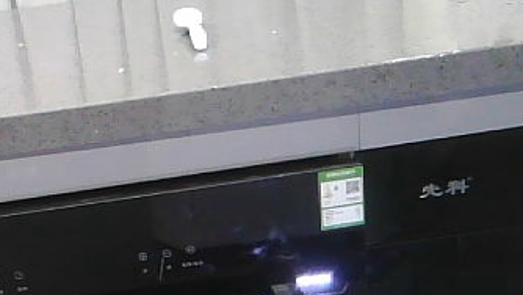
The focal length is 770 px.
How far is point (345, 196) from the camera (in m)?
0.781
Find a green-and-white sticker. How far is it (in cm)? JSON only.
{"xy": [343, 195], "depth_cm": 78.0}
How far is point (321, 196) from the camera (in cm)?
77.9
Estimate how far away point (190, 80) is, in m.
0.758
